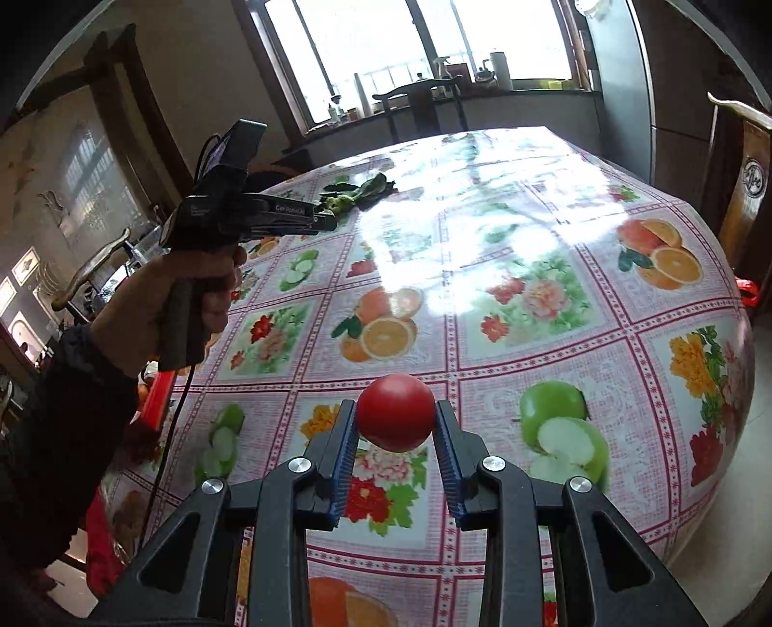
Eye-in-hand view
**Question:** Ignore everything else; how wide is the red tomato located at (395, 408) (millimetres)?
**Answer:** ~30 millimetres.

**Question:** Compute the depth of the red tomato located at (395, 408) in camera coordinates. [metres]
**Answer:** ~0.10 metres.

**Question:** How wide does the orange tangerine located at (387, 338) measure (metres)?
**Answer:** ~0.05 metres.

